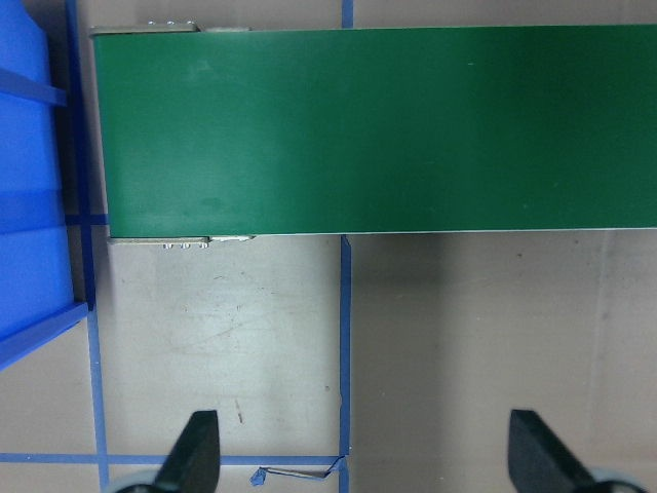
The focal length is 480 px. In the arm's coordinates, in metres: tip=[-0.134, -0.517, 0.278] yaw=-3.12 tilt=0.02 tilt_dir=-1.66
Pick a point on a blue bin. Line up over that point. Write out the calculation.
Blue bin: at (37, 307)
Where the gripper would land: (346, 280)
Gap right in the image ≈ -0.252 m
Gap up in the image ≈ -0.007 m
Image right, in the arm's axes = (cos(yaw), sin(yaw)) = (cos(-3.12), sin(-3.12)) = (-1.000, -0.022)
Image up, in the arm's axes = (-sin(yaw), cos(yaw)) = (0.022, -1.000)
Move = gap right × image right + gap up × image up = -0.252 × (-1.000, -0.022) + (-0.007) × (0.022, -1.000) = (0.252, 0.013) m
Goal = tip + move = (-0.134, -0.517) + (0.252, 0.013) = (0.118, -0.504) m
Distance to move = √(0.252² + 0.013²) = 0.252 m
Lined up to begin with (within 0.02 m)? 0.252 ≥ 0.02, so no
